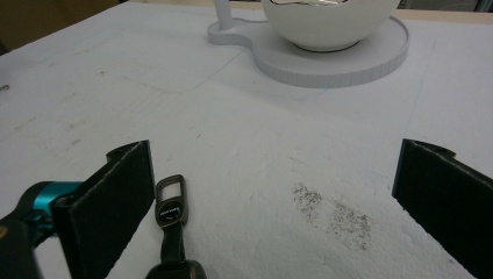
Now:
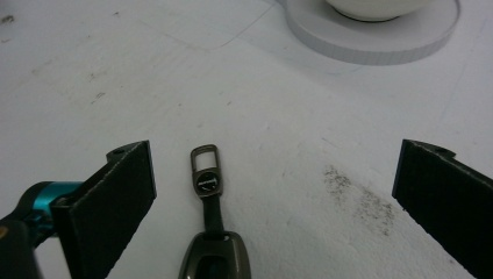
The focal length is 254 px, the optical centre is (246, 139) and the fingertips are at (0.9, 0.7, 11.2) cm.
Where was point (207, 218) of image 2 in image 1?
[165, 248]
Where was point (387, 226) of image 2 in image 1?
[364, 239]
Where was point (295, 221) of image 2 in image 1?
[264, 244]
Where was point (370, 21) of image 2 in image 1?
[329, 51]
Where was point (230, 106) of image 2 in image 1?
[200, 138]
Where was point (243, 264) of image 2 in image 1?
out of view
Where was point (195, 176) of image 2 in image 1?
[159, 206]
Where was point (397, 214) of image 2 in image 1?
[373, 225]
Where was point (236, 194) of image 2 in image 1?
[202, 222]
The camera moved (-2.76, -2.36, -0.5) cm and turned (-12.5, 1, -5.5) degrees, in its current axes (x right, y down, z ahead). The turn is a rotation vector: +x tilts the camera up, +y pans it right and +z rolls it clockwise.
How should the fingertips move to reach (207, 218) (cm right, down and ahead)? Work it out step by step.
In image 1: (165, 248)
Lens distortion: small
With the camera's turn undone = (165, 248) rotated by (12.5, -1, 5.5) degrees = (158, 180)
Disparity in x = 158 − 207 = -49 px
Pixels from centre = 158 − 246 = -88 px
Depth = (focal length × move right − pixels from centre × move ahead) / disparity = (254 × (-2.76) − (-88) × (-0.5)) / (-49) = (-701.04 − 44) / (-49) = -745.04 / (-49) = 15.2 cm
Right of the camera = (x − centre x) × depth / focal length = (207 − 246) × 15.2 / 254 = -2.3 cm
Down from the camera = (y − centre y) × depth / focal length = (218 − 139) × 15.2 / 254 = 4.7 cm
Offset = (right, down, depth) − fingertips = (-2.3, 4.7, 15.2) − (0.9, 0.7, 11.2) = (-3.2, 4.0, 4.0) cm
Would the fingertips close on that exact spot? no
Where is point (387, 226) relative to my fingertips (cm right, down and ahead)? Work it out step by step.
In image 1: (364, 239)
Lens distortion: small
With the camera's turn undone = (364, 239) rotated by (12.5, -1, 5.5) degrees = (345, 188)
Disparity in x = 345 − 387 = -42 px
Pixels from centre = 345 − 246 = 99 px
Depth = (focal length × move right − pixels from centre × move ahead) / disparity = (254 × (-2.76) − 99 × (-0.5)) / (-42) = (-701.04 − (-49.5)) / (-42) = -651.54 / (-42) = 15.5 cm
Right of the camera = (x − centre x) × depth / focal length = (387 − 246) × 15.5 / 254 = 8.6 cm
Down from the camera = (y − centre y) × depth / focal length = (226 − 139) × 15.5 / 254 = 5.3 cm
Offset = (right, down, depth) − fingertips = (8.6, 5.3, 15.5) − (0.9, 0.7, 11.2) = (7.7, 4.6, 4.3) cm
Would the fingertips close on that exact spot? no
